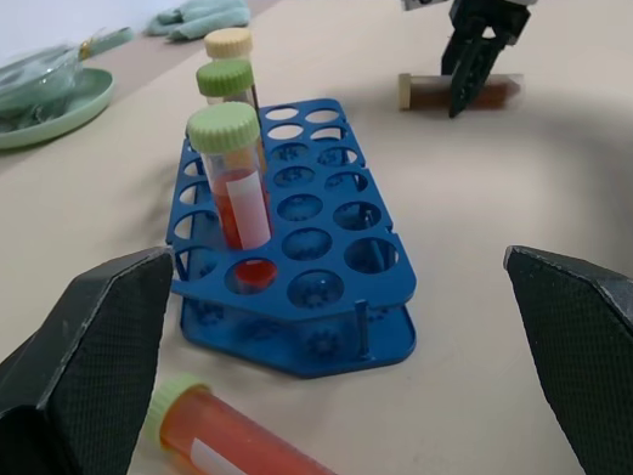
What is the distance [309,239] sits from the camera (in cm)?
26.5

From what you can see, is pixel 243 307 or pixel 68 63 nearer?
pixel 243 307

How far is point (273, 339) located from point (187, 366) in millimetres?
48

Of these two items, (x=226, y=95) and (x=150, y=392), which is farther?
(x=226, y=95)

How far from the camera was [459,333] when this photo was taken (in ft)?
0.83

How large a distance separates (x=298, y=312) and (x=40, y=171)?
358mm

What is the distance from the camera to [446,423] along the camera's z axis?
216mm

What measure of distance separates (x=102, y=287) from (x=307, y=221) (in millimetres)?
202

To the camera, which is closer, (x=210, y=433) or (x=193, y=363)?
(x=210, y=433)

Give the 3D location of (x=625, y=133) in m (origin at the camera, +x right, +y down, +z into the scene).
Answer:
(0.248, -0.084, 0.388)

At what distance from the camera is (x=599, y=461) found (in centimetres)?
7.5

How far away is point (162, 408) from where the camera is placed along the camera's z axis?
20.5 centimetres

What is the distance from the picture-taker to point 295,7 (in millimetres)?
819

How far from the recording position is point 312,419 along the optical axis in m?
0.22

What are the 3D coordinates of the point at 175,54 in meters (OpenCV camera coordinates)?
(-0.209, -0.273, 0.692)

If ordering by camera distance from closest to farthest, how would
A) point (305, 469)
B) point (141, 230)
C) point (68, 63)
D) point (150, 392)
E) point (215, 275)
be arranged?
1. point (150, 392)
2. point (305, 469)
3. point (215, 275)
4. point (141, 230)
5. point (68, 63)

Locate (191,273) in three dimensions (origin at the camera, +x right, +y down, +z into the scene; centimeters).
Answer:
(-7.1, 2.1, 27.1)

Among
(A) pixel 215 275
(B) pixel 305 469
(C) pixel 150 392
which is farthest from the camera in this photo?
(A) pixel 215 275

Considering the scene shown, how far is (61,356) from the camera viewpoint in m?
0.06

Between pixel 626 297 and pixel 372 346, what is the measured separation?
18.2 centimetres

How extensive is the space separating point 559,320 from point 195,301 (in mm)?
231

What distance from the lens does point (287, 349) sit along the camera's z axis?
0.25m

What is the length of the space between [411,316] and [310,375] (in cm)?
6.6
